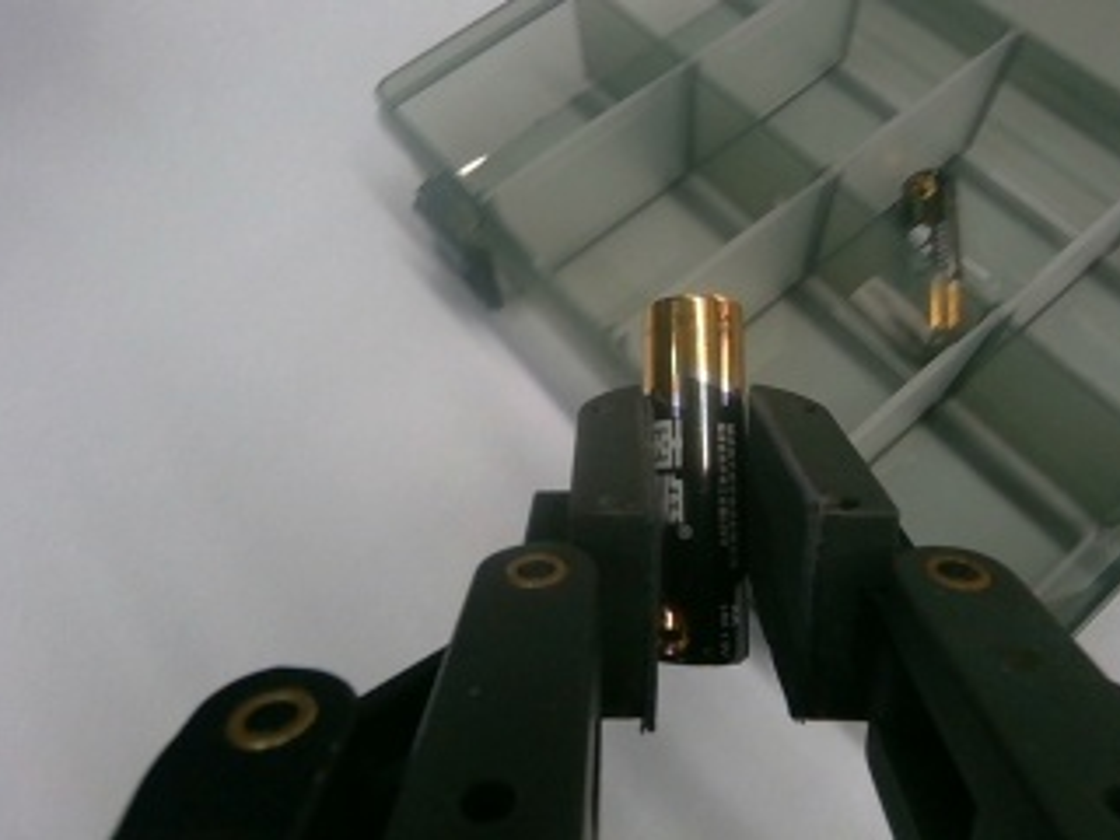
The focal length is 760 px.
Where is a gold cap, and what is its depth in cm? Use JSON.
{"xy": [694, 323], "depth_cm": 9.6}
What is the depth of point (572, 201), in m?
0.197
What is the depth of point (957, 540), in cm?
17.7
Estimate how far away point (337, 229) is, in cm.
22.7
